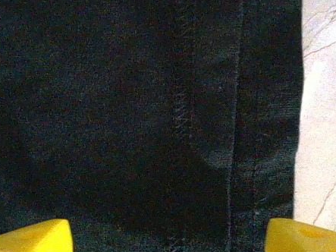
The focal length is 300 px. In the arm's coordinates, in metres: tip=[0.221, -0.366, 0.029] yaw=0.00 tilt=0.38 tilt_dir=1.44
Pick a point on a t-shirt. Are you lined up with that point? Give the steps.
T-shirt: at (80, 77)
Spot straight below the gripper: (167, 224)
Gap right in the image ≈ -0.028 m
Gap up in the image ≈ 0.050 m
Image right, in the arm's axes = (cos(yaw), sin(yaw)) = (cos(0.00), sin(0.00)) = (1.000, 0.000)
Image up, in the arm's axes = (-sin(yaw), cos(yaw)) = (0.000, 1.000)
Move = gap right × image right + gap up × image up = -0.028 × (1.000, 0.000) + 0.050 × (0.000, 1.000) = (-0.028, 0.050) m
Goal = tip + move = (0.221, -0.366) + (-0.028, 0.050) = (0.193, -0.316) m
Length of the move = √((-0.028)² + 0.050²) = 0.057 m
Lined up (within 0.02 m)? 0.057 ≥ 0.02, so no
